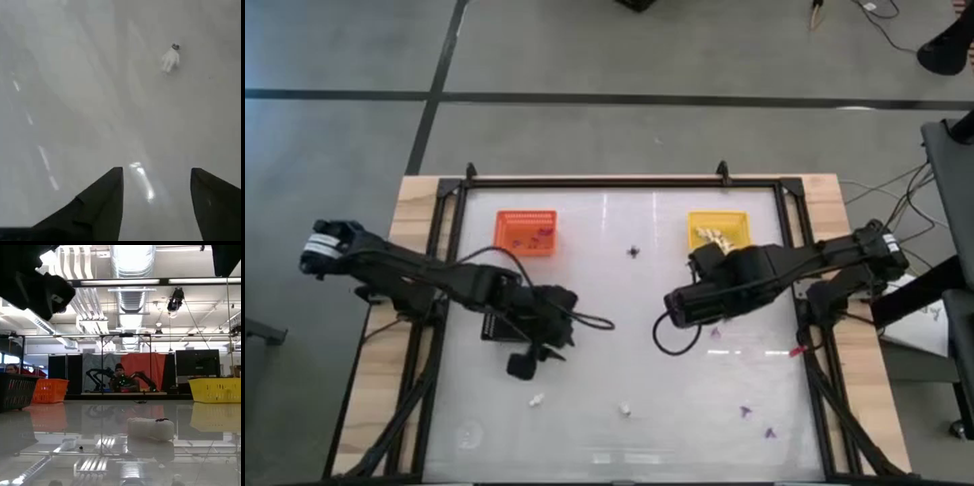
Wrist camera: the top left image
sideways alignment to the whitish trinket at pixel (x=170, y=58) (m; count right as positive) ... 0.028
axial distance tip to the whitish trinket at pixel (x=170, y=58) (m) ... 0.187
